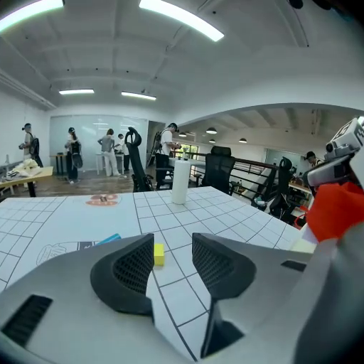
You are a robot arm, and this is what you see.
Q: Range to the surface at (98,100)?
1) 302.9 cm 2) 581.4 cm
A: 1
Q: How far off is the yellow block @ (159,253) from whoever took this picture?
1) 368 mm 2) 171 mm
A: 2
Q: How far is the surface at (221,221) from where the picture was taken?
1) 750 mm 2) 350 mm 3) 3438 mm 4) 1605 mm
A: 2
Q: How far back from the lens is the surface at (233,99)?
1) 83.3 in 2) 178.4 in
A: 1
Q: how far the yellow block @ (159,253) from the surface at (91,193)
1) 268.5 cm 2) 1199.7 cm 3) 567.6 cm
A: 1
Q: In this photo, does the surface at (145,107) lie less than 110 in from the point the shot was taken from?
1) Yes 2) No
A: 2
